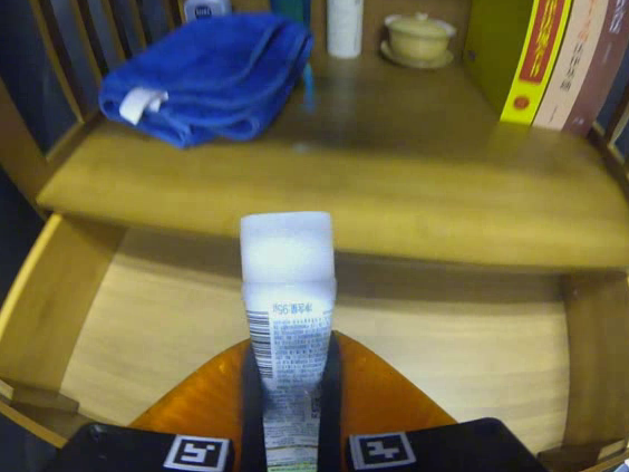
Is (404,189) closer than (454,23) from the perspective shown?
Yes

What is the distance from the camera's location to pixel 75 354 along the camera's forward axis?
32.5 cm

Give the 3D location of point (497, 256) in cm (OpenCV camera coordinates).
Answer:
(13.5, 2.0, 24.5)

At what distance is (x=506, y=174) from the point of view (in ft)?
0.945

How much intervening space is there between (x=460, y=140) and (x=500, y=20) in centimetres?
17.3

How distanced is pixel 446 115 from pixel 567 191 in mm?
151

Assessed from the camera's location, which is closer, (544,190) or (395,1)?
(544,190)

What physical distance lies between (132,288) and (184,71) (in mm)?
275

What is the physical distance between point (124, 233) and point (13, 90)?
1.673ft

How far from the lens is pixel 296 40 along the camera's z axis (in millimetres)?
308

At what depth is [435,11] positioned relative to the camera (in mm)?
377

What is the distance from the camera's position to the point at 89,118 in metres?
0.308

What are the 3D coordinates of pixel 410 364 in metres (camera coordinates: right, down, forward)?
(0.097, 0.149, 0.337)

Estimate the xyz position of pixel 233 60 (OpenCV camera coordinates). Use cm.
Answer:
(-7.0, -17.5, 28.1)

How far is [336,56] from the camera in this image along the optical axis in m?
0.423

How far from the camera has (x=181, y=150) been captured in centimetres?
29.9

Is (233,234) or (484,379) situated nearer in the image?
(233,234)

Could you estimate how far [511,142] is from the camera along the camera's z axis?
31.5cm

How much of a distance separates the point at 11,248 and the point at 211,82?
684mm

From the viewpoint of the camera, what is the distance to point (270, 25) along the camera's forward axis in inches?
11.99

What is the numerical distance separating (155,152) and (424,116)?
26.2 centimetres
